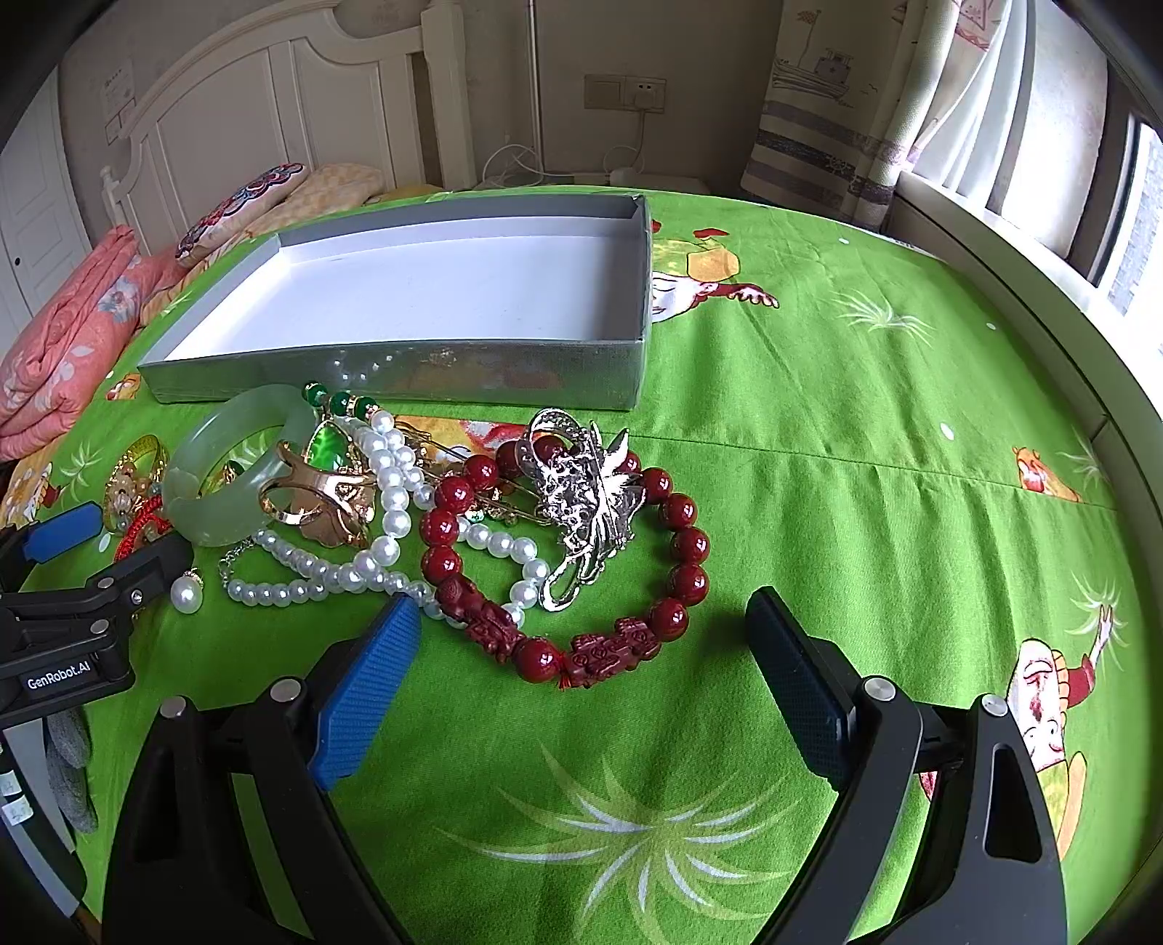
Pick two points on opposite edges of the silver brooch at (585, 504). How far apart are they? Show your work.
Real size ≈ 4.9 cm
Opposite edges: (570, 416), (598, 576)
Size in the image = √((598 − 570)² + (576 − 416)²) = 162 px
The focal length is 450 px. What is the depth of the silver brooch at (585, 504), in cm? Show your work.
Depth = focal length × real size ÷ size in the image = 450 × 4.9 ÷ 162 = 13.6 cm
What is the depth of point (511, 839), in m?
0.08
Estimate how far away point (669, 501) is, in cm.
13.1
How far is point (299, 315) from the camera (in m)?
0.22
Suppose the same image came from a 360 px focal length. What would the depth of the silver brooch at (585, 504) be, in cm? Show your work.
Depth = focal length × real size ÷ size in the image = 360 × 4.9 ÷ 162 = 10.9 cm
